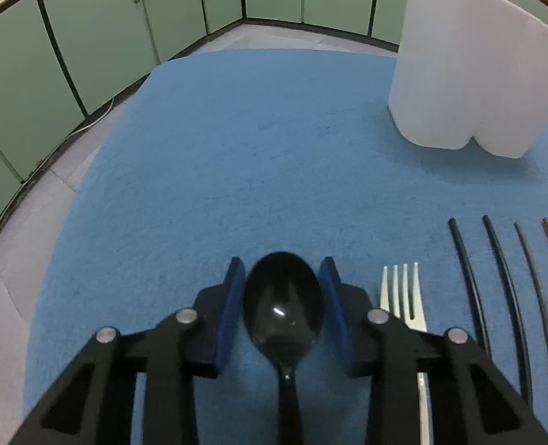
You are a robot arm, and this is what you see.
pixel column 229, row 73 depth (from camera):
24.2 centimetres.
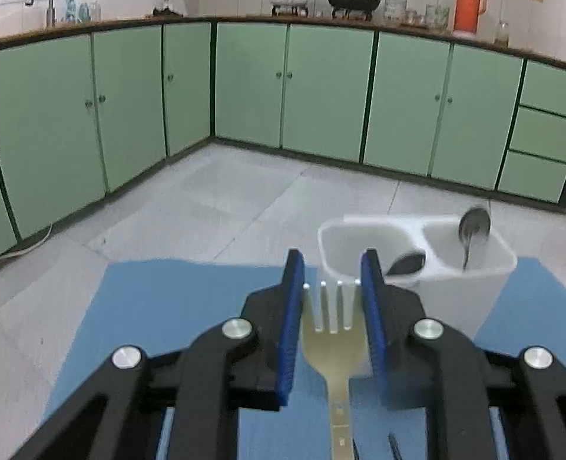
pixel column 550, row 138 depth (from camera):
136.4 centimetres.
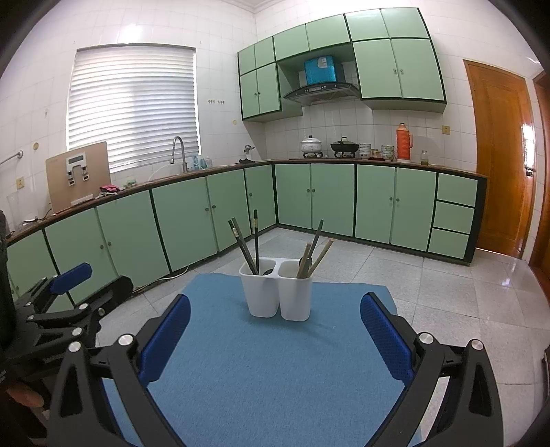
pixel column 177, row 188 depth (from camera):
147.2 centimetres.
